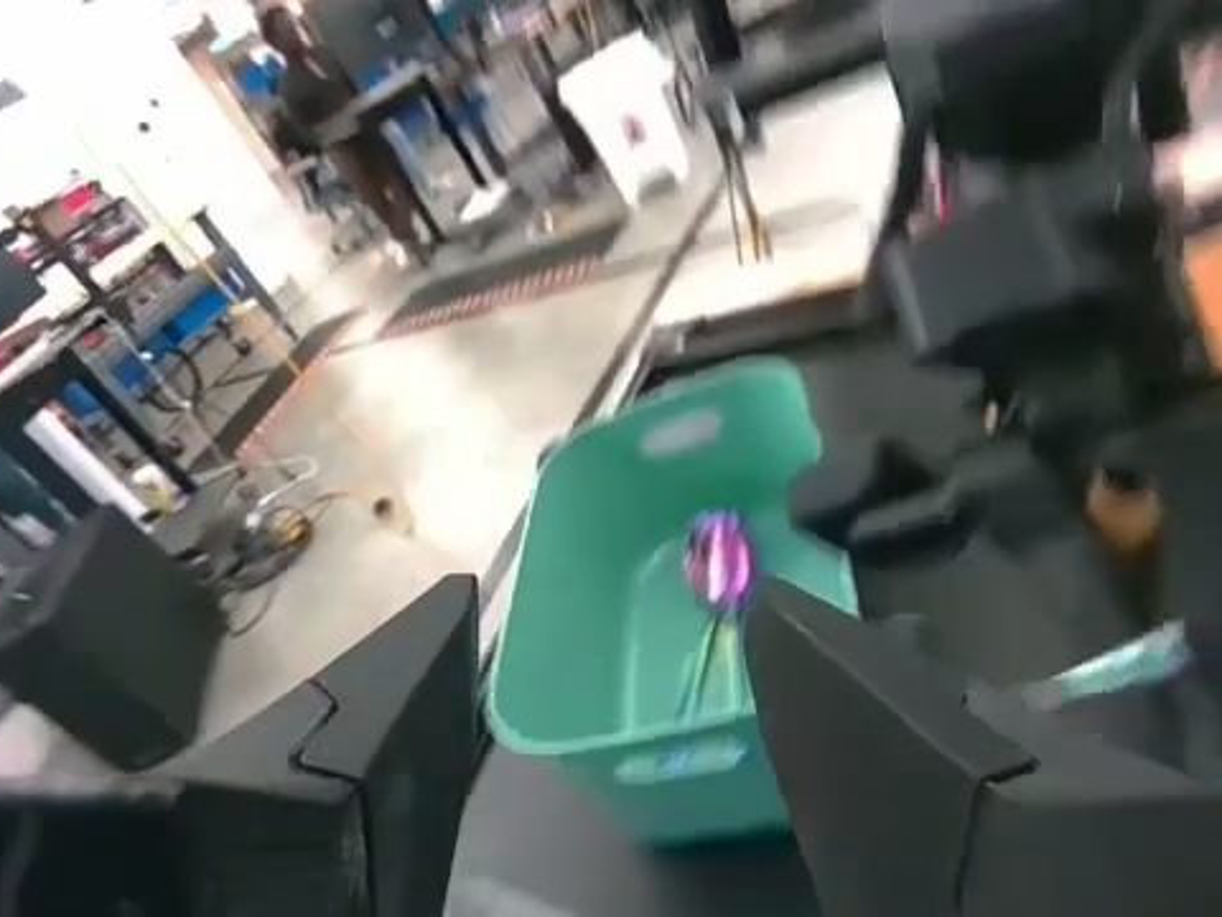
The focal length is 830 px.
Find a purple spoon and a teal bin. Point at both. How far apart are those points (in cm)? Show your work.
Purple spoon: at (719, 554), depth ≈ 55.3 cm
Teal bin: at (660, 635), depth ≈ 56.2 cm
Difference across the image ≈ 6.8 cm
Depth difference = 56.2 - 55.3 = 0.9 cm
Distance = √(difference across the image² + depth difference²) = √(6.8² + 0.9²) = 6.9 cm
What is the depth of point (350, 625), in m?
2.425
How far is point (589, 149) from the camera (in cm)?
430.4
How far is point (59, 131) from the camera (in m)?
4.402
